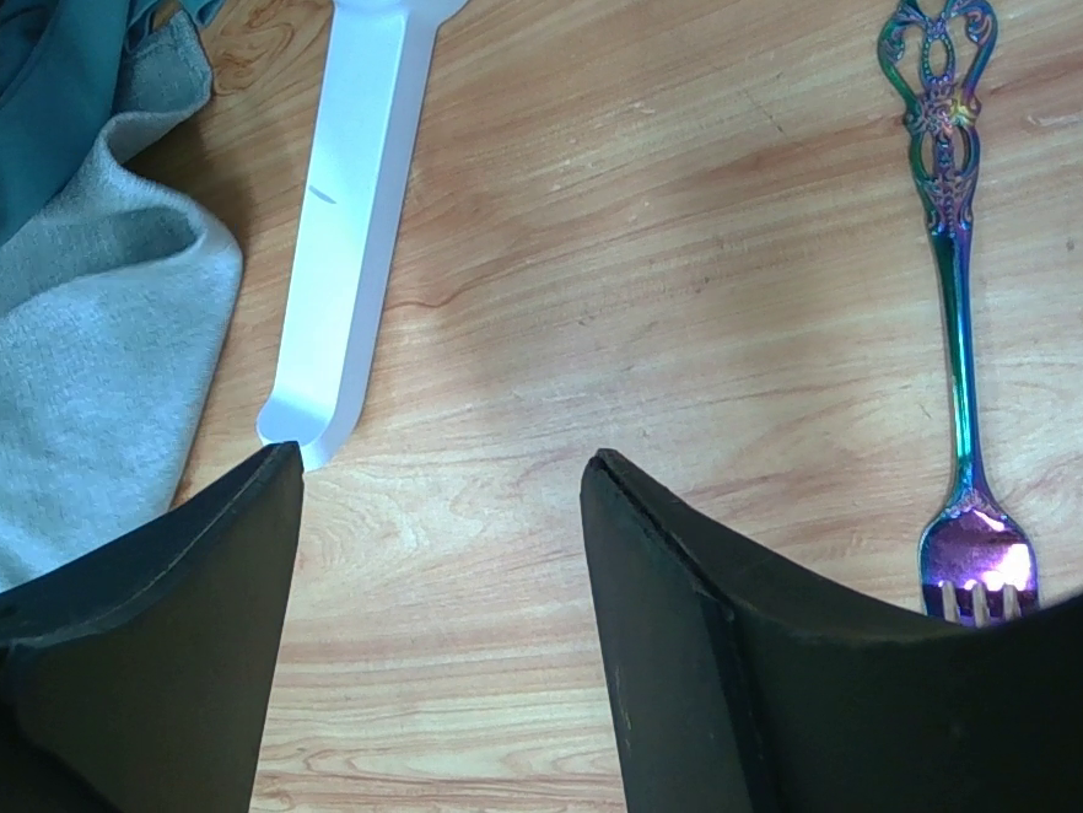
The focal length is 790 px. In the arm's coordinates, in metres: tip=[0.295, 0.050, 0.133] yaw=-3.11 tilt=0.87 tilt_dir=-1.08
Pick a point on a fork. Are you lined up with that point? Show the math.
Fork: at (955, 278)
Spot straight below the gripper: (618, 377)
Gap right in the image ≈ 0.090 m
Gap up in the image ≈ 0.032 m
Image right, in the arm's axes = (cos(yaw), sin(yaw)) = (cos(-3.11), sin(-3.11)) = (-1.000, -0.032)
Image up, in the arm's axes = (-sin(yaw), cos(yaw)) = (0.032, -1.000)
Move = gap right × image right + gap up × image up = 0.090 × (-1.000, -0.032) + 0.032 × (0.032, -1.000) = (-0.089, -0.035) m
Goal = tip + move = (0.295, 0.050) + (-0.089, -0.035) = (0.206, 0.015) m
Length of the move = √((-0.089)² + (-0.035)²) = 0.096 m
Lined up (within 0.02 m)? 0.096 ≥ 0.02, so no
